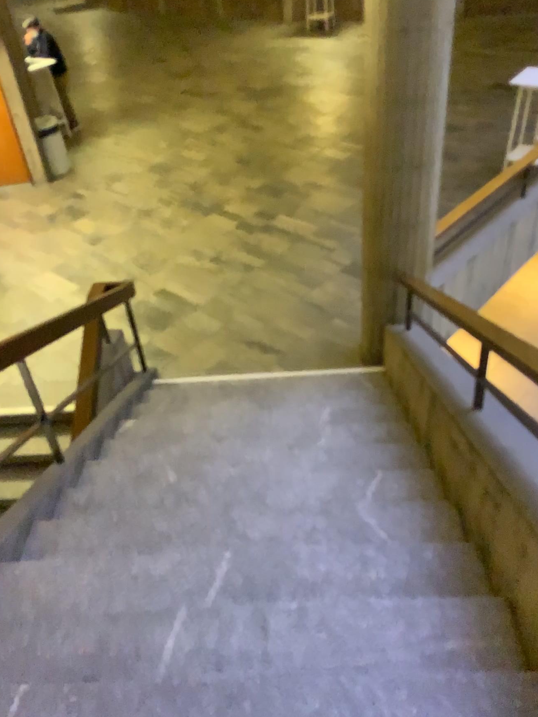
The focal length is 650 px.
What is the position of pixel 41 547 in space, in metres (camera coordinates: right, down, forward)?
(-0.98, 0.82, 2.83)

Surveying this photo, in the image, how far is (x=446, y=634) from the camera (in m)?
2.08

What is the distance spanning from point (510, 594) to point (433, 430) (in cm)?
122

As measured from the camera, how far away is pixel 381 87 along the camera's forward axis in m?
4.03

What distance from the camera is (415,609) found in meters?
2.22

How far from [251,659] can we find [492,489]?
982 mm

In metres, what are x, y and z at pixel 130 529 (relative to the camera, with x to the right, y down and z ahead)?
(-0.62, 0.77, 2.95)

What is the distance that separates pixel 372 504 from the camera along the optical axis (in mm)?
3000

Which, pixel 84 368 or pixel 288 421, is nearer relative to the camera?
pixel 84 368

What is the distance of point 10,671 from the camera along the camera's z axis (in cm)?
207

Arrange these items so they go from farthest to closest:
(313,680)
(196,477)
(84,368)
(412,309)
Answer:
(412,309)
(84,368)
(196,477)
(313,680)

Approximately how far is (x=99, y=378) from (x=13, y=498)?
1.83 meters

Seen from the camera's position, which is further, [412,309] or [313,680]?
[412,309]

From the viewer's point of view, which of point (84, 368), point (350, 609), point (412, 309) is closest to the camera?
point (350, 609)

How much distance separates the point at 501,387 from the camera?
253cm

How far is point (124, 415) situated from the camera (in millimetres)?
4479

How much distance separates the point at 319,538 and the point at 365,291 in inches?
99.4

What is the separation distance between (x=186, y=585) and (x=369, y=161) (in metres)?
3.07

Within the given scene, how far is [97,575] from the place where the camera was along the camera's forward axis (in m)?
2.58

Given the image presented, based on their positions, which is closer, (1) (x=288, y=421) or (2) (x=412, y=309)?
(1) (x=288, y=421)

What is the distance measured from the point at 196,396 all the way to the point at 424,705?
332cm

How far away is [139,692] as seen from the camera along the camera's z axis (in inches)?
76.3

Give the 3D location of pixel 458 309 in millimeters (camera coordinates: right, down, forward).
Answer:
(882, -226, 3031)
